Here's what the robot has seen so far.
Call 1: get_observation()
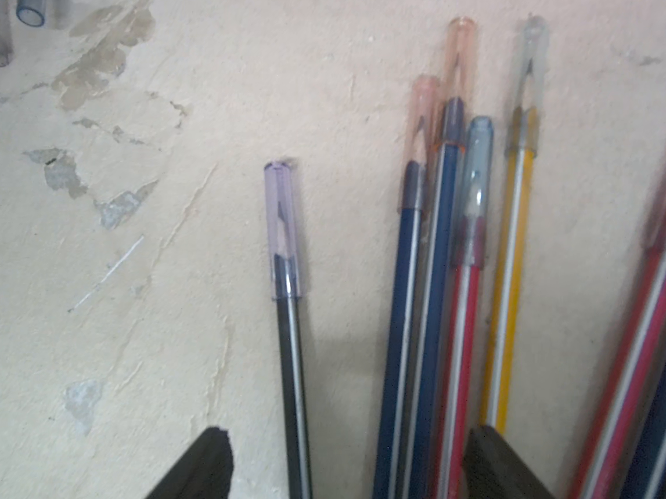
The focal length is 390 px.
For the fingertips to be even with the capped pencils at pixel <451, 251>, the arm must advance 0.048 metres.
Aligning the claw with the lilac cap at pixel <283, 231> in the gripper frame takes 0.024 metres to the left and 0.025 metres up.
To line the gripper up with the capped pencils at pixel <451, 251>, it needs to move 0.032 metres to the right.
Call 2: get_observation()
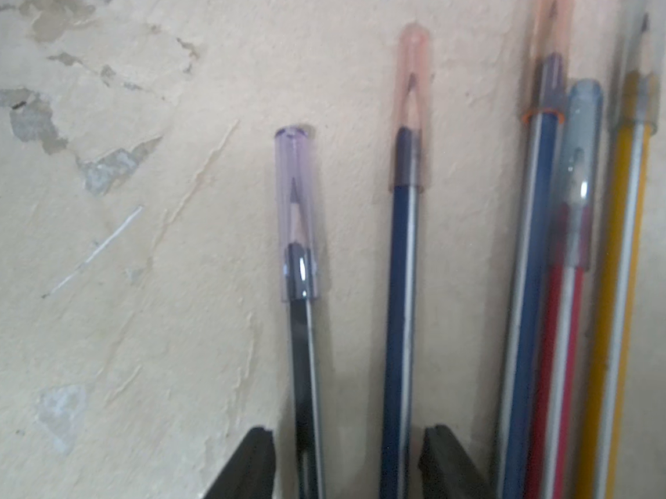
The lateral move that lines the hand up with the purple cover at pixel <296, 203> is 0.016 metres to the left.
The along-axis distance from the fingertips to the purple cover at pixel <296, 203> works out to 0.046 metres.
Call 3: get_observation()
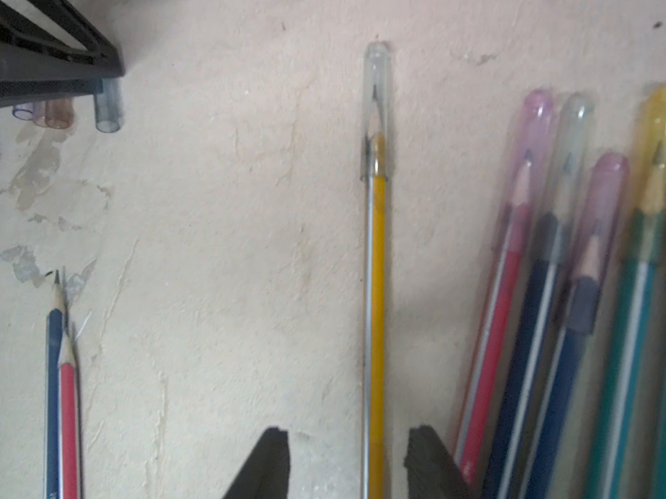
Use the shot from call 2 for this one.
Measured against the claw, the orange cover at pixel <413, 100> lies right.
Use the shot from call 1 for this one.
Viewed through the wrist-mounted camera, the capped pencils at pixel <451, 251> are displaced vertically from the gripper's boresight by 0.027 metres up.
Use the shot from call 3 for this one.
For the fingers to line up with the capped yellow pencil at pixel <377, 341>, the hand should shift 0.009 metres to the right.
